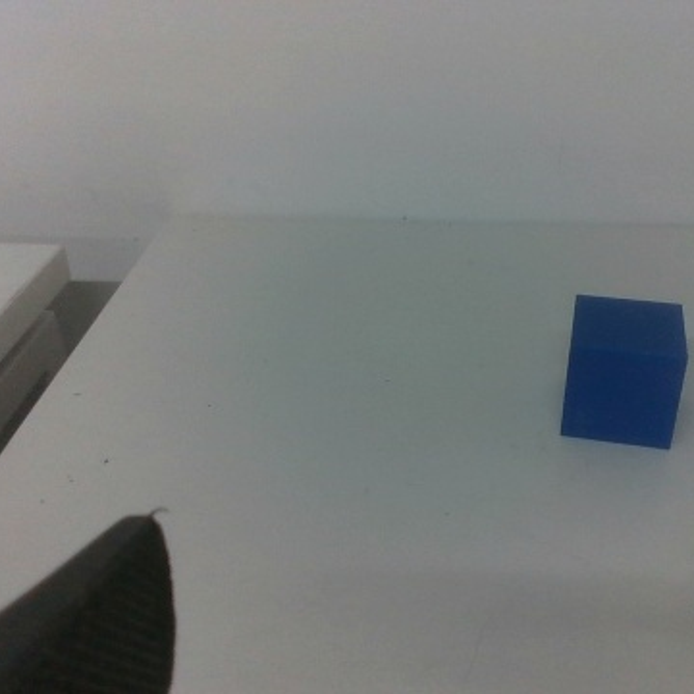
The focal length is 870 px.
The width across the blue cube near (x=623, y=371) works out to 50 millimetres.
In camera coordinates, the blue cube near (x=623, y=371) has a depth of 383 millimetres.
